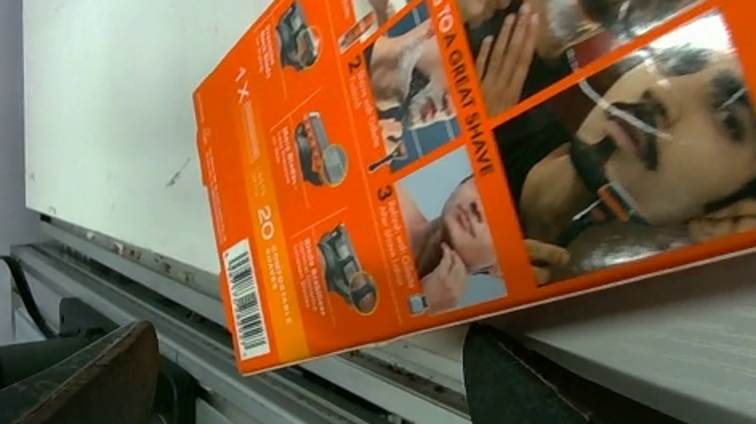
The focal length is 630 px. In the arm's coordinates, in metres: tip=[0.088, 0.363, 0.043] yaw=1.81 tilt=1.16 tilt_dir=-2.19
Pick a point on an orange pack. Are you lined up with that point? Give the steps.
Orange pack: at (537, 85)
Spot straight below the gripper: (338, 324)
Gap right in the picture: about 0.052 m
Gap up in the picture: about 0.052 m
Picture right, in the arm's axes = (cos(yaw), sin(yaw)) = (cos(1.81), sin(1.81)) = (-0.237, 0.972)
Picture up, in the arm's axes = (-sin(yaw), cos(yaw)) = (-0.972, -0.237)
Move = gap right * picture right + gap up * picture up = 0.052 * (-0.237, 0.972) + 0.052 * (-0.972, -0.237) = (-0.063, 0.038) m
Target = tip + move = (0.088, 0.363) + (-0.063, 0.038) = (0.025, 0.401) m
Distance to move = sqrt((-0.063)^2 + 0.038^2) = 0.074 m
Lined up (within 0.02 m)? 0.074 >= 0.02, so no
